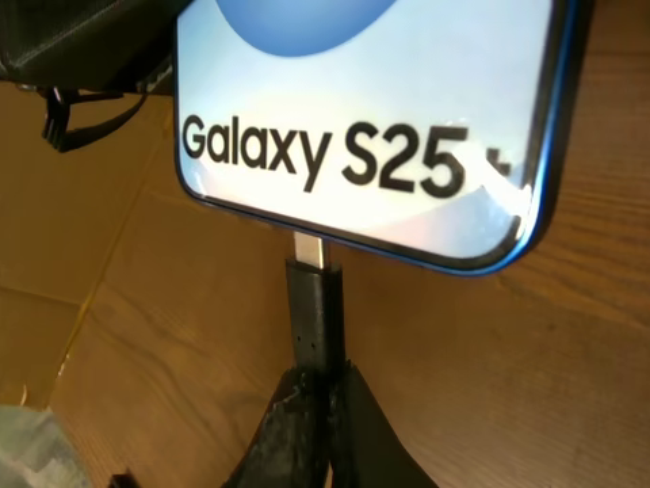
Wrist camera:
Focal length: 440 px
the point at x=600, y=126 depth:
0.354 m
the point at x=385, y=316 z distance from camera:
0.422 m
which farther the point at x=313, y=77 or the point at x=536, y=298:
the point at x=536, y=298
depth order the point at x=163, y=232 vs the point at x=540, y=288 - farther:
the point at x=163, y=232
